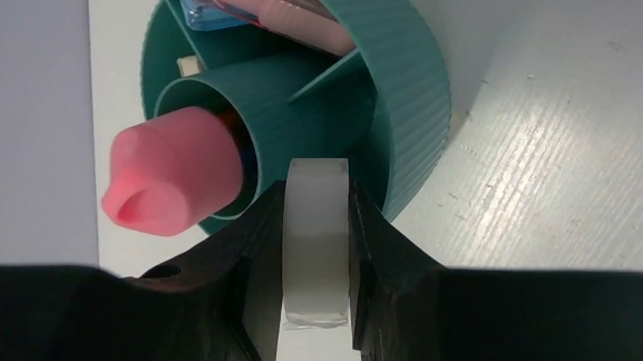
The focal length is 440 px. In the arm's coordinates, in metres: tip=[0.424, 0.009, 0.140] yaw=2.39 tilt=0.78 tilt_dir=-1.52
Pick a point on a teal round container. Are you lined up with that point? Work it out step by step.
Teal round container: pixel (309, 104)
Going straight down, the gripper lands at: (452, 109)
Gap right in the image ≈ -0.033 m
Gap up in the image ≈ 0.017 m
Image right, in the arm's axes = (cos(yaw), sin(yaw)) = (cos(2.39), sin(2.39)) = (-0.731, 0.683)
Image up, in the arm's axes = (-sin(yaw), cos(yaw)) = (-0.683, -0.731)
Move = gap right * image right + gap up * image up = -0.033 * (-0.731, 0.683) + 0.017 * (-0.683, -0.731) = (0.013, -0.035) m
New position = tip + move = (0.424, 0.009) + (0.013, -0.035) = (0.437, -0.026) m
Length of the move = sqrt(0.013^2 + (-0.035)^2) = 0.037 m
Lined up (within 0.02 m)? 0.037 >= 0.02, so no
